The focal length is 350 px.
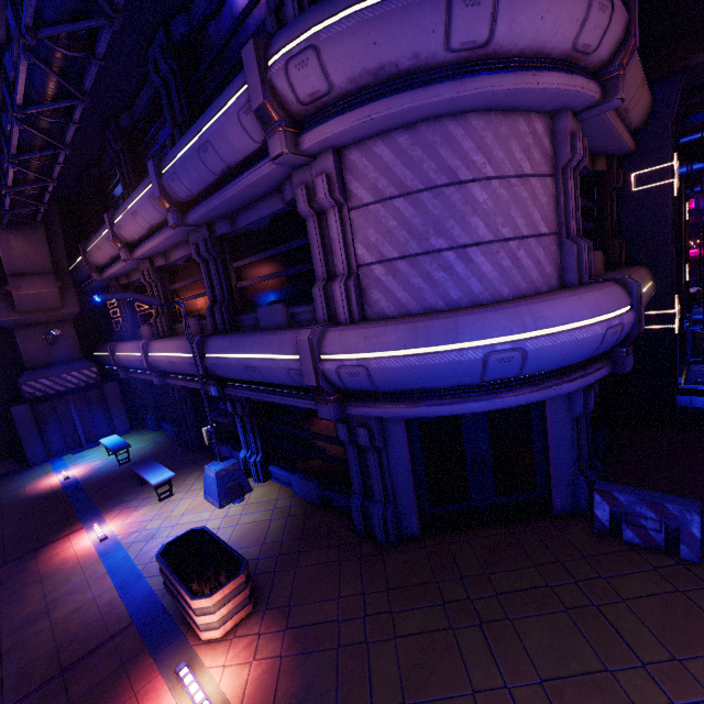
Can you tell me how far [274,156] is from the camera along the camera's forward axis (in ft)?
19.6

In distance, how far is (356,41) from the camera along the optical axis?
475 cm

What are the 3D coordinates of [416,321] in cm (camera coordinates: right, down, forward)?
(101, -47, 550)

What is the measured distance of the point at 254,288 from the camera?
31.1ft

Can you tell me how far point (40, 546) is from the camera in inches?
370

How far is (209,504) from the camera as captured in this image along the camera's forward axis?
10.1m

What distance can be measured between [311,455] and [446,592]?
4471 millimetres

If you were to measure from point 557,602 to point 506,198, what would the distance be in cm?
653

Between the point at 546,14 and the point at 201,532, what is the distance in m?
10.4

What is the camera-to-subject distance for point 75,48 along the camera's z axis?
602cm

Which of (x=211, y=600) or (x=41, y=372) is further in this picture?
(x=41, y=372)

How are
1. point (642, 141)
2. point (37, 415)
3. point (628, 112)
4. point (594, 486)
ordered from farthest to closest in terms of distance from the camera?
point (37, 415) > point (642, 141) > point (628, 112) > point (594, 486)

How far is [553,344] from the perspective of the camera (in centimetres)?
527

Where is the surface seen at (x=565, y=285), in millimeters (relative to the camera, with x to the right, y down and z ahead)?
(3989, -1241, 6562)

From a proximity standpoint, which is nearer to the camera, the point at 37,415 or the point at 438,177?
the point at 438,177

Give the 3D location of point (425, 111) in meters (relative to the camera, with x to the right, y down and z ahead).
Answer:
(1.09, -3.58, 5.25)

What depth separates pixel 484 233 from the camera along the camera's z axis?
583 cm

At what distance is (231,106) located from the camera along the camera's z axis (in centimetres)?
627

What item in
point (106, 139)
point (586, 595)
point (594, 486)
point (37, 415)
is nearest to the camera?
point (586, 595)

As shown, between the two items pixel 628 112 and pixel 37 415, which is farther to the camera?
pixel 37 415

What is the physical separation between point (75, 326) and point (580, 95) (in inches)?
940

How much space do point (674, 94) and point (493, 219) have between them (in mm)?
7660

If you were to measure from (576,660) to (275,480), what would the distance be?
8.04m
